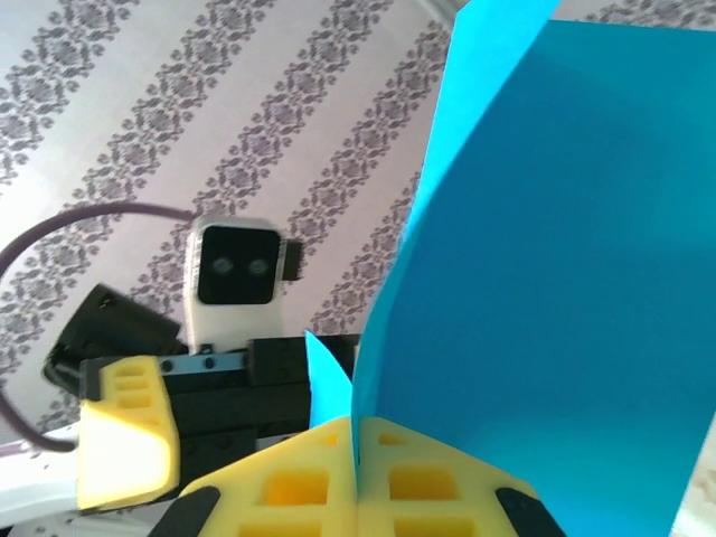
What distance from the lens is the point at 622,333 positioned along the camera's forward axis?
0.15 metres

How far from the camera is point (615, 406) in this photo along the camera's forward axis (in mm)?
145

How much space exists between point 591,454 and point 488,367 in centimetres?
4.7

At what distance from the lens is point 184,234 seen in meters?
0.67

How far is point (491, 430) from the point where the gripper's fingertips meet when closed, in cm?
6.4

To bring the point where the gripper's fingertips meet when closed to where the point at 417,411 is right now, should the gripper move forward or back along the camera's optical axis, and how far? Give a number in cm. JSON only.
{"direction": "forward", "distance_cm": 4.5}

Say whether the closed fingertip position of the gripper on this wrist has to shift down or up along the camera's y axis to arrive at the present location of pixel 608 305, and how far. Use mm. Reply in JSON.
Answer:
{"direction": "up", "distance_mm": 24}

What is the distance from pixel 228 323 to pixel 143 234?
515 mm

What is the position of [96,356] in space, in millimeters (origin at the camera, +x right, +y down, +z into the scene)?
(-144, 46, 239)

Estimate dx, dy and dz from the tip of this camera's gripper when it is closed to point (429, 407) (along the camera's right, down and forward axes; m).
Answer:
(0.022, 0.007, 0.045)

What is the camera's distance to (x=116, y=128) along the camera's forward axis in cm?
62.2

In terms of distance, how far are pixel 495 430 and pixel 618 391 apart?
0.147ft

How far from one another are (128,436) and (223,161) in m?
0.59

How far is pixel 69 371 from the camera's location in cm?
23.4

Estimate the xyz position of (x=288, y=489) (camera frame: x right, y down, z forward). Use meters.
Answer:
(-0.012, 0.035, 0.072)

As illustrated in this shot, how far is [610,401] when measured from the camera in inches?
5.72

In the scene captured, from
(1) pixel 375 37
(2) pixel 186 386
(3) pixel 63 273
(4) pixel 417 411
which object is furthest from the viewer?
(1) pixel 375 37

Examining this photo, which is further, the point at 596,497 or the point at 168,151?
the point at 168,151

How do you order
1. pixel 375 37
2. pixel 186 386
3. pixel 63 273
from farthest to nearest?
pixel 375 37 > pixel 63 273 > pixel 186 386

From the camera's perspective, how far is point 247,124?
672mm

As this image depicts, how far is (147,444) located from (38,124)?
25.05 inches

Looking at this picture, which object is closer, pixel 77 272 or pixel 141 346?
pixel 141 346

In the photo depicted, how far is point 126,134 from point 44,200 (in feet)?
0.48

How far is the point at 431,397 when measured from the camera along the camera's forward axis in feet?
0.46

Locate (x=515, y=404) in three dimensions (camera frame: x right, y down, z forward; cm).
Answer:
(5.1, 4.2, 14.1)

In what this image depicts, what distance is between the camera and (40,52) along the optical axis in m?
0.58

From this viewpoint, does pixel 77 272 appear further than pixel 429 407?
Yes
